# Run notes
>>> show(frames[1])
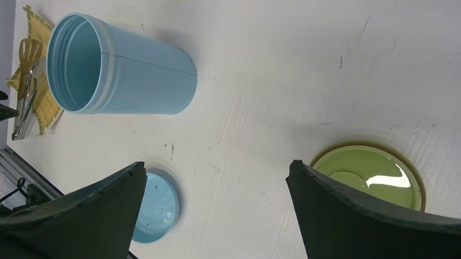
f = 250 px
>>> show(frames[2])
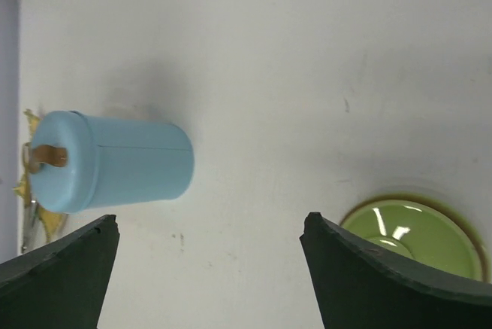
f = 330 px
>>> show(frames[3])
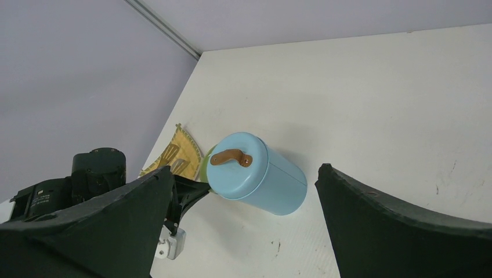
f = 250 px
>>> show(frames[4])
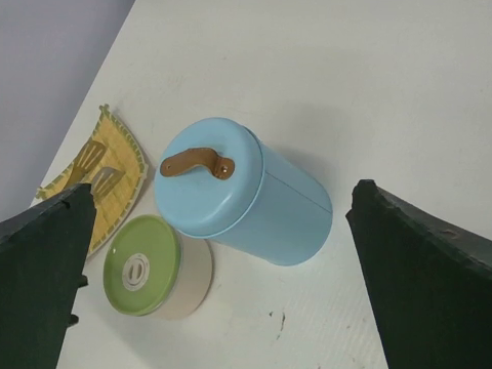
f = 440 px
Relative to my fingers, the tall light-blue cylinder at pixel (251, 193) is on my right.
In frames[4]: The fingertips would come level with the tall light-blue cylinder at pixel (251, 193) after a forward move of 4.5 inches.
